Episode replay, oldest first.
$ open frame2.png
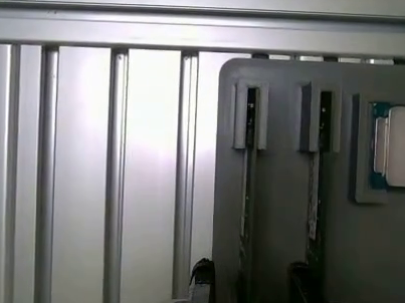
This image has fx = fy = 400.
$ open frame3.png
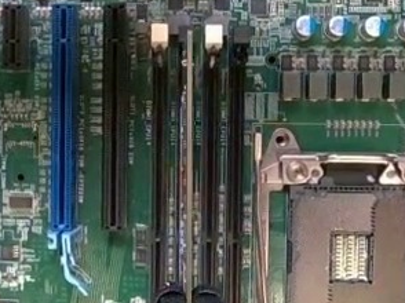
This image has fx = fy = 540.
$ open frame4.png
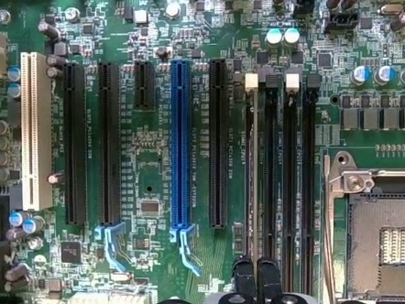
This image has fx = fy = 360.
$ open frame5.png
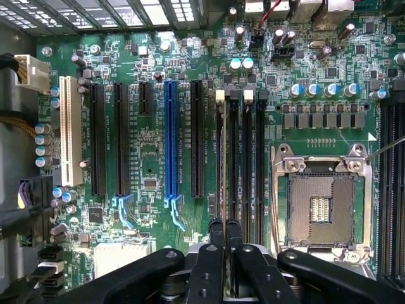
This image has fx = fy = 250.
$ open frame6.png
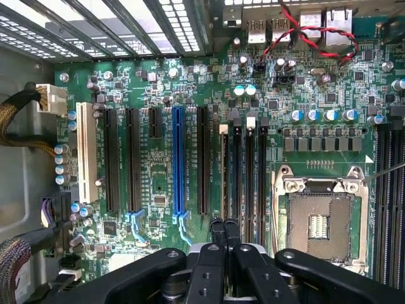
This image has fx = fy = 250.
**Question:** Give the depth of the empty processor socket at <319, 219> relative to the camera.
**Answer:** about 20.5 centimetres

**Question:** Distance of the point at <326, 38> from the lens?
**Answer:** about 17.1 centimetres

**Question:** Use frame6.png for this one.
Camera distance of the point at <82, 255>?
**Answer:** about 23.3 centimetres

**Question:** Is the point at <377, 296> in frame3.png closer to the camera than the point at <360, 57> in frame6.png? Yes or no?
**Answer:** no

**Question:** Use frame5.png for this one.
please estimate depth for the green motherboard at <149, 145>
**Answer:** about 20.3 centimetres

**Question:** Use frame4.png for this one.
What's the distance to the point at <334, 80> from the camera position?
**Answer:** about 19.3 centimetres

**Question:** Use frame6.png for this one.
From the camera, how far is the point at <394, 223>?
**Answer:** about 19.7 centimetres

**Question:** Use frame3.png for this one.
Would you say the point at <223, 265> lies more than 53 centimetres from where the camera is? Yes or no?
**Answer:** no

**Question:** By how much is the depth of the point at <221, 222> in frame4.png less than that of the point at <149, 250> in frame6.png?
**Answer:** 3.0 centimetres

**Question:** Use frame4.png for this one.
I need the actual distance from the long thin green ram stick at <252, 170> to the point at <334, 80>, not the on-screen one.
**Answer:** about 6.6 centimetres

